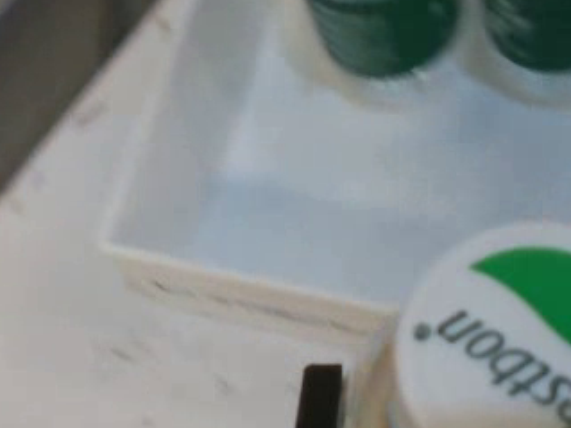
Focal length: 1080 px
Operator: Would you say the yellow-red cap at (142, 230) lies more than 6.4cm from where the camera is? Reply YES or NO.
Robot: no yellow-red cap in this image
